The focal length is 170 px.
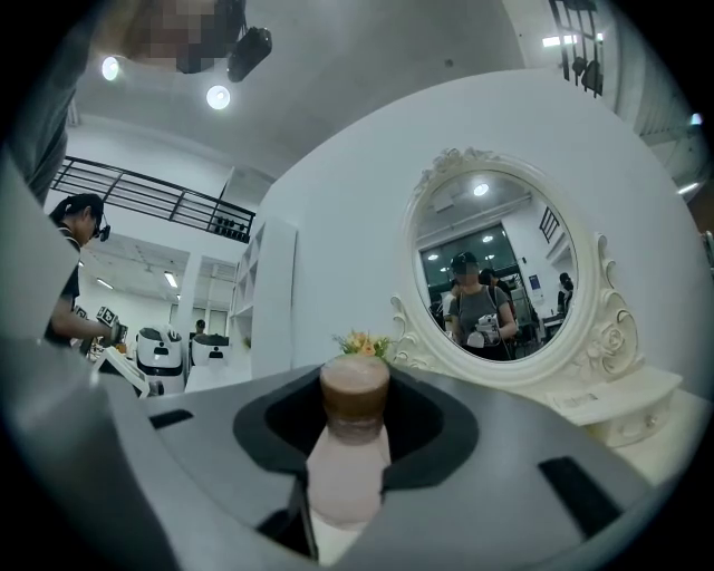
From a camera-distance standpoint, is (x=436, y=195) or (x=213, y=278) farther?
(x=213, y=278)

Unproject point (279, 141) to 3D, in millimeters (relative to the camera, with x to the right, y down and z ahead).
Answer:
(-1826, -3376, 3083)

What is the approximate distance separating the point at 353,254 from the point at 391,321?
13.43 inches

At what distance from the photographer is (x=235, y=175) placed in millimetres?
3431

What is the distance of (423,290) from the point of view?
1.597 ft

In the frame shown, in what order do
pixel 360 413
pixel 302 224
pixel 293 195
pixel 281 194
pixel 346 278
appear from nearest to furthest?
pixel 360 413 → pixel 346 278 → pixel 302 224 → pixel 293 195 → pixel 281 194

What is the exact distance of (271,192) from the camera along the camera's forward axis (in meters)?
2.43

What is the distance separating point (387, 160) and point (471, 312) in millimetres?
739

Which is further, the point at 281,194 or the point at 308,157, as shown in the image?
the point at 281,194

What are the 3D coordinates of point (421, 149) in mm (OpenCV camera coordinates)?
(260, -540, 552)

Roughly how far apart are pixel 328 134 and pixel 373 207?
4.16 metres

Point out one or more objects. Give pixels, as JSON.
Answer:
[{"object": "small container", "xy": [348, 470]}]

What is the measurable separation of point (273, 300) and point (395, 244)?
0.80 meters

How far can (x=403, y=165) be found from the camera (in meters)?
0.61

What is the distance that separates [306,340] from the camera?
85.6cm

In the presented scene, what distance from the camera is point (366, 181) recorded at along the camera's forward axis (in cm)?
76.1

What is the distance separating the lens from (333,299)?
769mm

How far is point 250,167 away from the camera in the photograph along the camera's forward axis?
3.27 m
